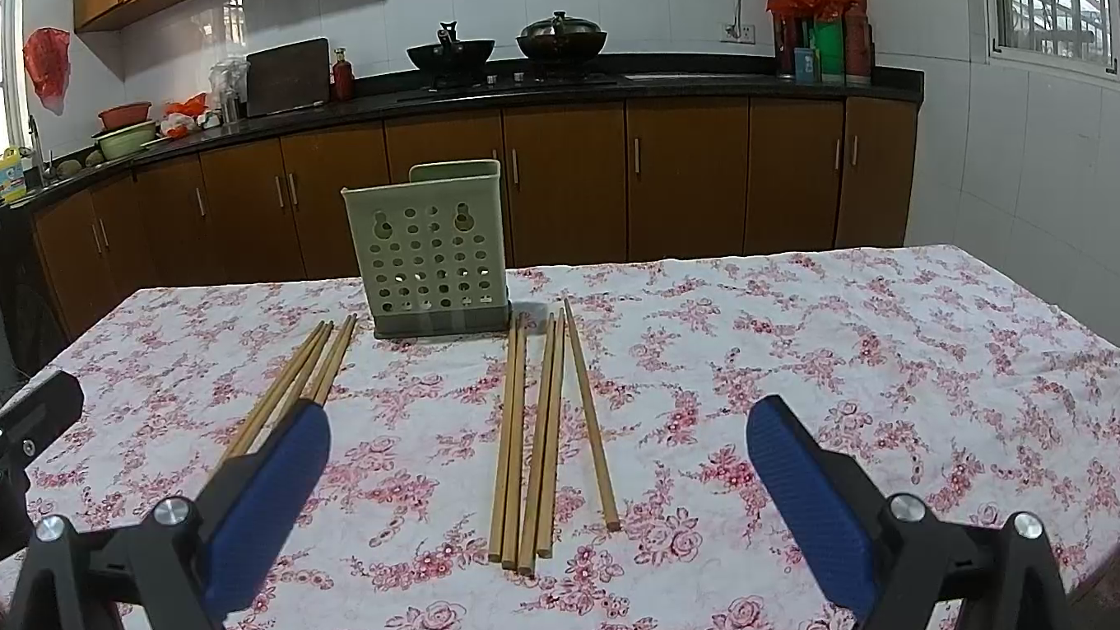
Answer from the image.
(1) How far into the scene is the outermost chopstick at pixel (545, 382), counting from the camera? Report lengths in millimeters. No need to be exact.
Solution: 374
(2) How far into the scene is the wooden chopstick at pixel (577, 352), counting from the camera? Report lengths in millimeters. No need to be exact.
Solution: 414
(3) How far into the scene is the grey-green perforated utensil holder, counting from the camera? Report lengths in millimeters. No need to be exact.
Solution: 426
(4) The grey-green perforated utensil holder width? Report lengths in millimeters. No need to be exact.
Solution: 128
